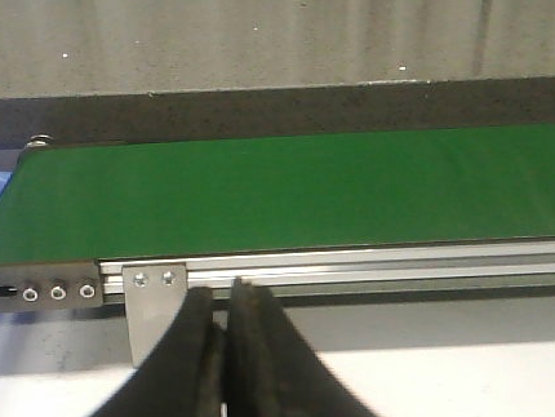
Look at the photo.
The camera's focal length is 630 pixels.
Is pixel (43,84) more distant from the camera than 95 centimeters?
nope
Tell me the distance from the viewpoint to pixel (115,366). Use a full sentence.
From the viewpoint of this photo, pixel (115,366) is 35.8 centimeters away.
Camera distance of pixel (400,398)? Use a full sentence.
The estimated depth of pixel (400,398) from the camera is 34.2 centimeters.
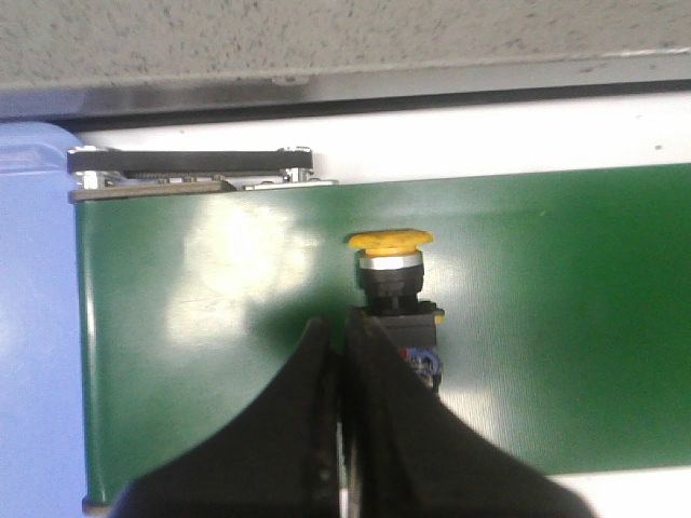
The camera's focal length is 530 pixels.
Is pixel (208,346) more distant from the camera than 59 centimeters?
nope
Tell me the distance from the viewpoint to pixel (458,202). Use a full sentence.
From the viewpoint of this photo, pixel (458,202) is 25.5 centimeters away.
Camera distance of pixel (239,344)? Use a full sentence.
The estimated depth of pixel (239,344) from the camera is 25.6 centimeters.
